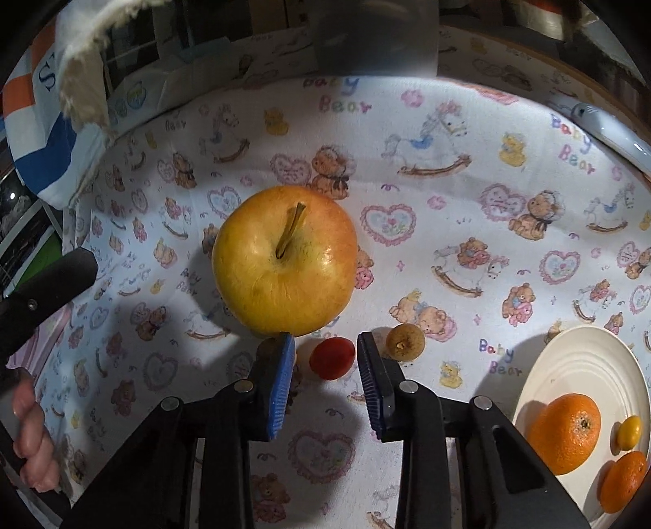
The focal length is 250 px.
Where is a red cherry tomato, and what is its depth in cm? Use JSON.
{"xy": [332, 358], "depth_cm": 13.5}
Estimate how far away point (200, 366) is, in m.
0.15
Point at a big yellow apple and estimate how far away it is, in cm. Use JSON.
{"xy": [284, 260], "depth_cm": 12.2}
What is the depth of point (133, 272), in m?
0.23
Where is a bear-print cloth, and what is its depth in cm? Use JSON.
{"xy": [447, 227], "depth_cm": 13.9}
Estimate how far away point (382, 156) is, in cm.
12.2
